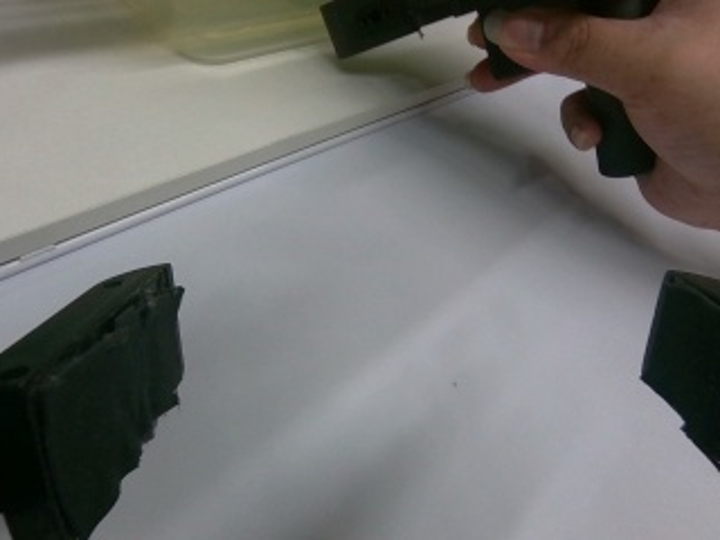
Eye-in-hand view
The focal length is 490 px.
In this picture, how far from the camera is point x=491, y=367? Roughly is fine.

Approximately 171 mm.

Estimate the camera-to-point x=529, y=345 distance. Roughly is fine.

Approximately 182 mm.

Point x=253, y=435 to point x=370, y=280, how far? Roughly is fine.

Approximately 70 mm.

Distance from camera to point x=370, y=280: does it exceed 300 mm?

No.

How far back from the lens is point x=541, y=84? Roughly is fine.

Approximately 314 mm.

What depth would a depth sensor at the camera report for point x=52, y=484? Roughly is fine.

Approximately 57 mm.

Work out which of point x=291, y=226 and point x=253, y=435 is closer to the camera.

Point x=253, y=435.

